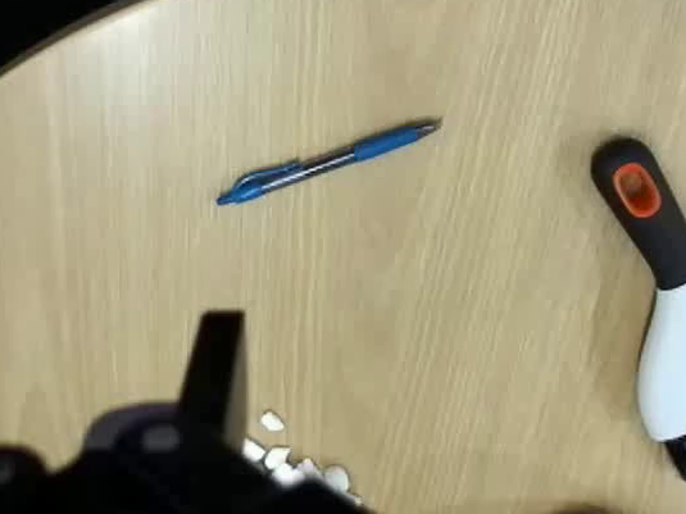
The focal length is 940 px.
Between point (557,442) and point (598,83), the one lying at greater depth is point (557,442).
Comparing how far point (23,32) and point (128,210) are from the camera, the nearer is point (128,210).
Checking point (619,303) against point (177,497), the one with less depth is point (177,497).
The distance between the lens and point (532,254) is 24.0in.
